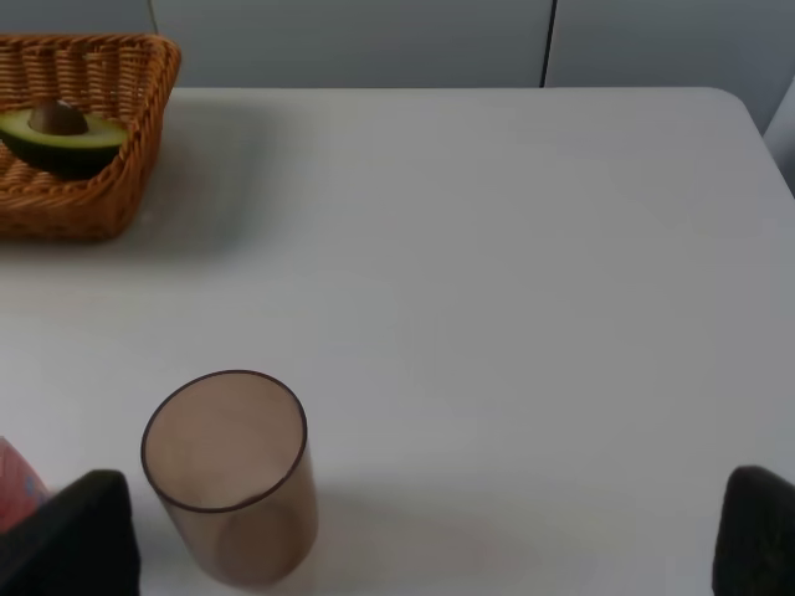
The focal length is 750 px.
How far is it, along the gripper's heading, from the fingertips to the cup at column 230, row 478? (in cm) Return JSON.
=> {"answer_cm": 21.7}
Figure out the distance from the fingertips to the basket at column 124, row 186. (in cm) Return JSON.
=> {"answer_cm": 42.3}
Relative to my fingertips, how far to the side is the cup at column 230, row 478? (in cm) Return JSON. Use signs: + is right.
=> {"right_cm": -8.7}
